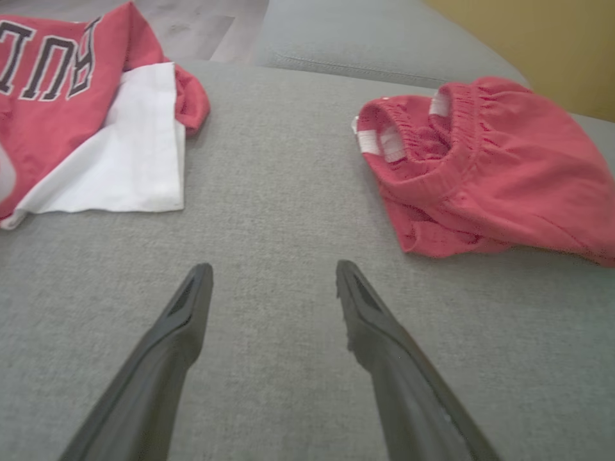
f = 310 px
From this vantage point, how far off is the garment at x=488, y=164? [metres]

The garment at x=488, y=164 appears at a camera distance of 0.173 metres.

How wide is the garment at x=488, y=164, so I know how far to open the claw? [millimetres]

Edge to edge, the garment at x=488, y=164 spans 138 millimetres.

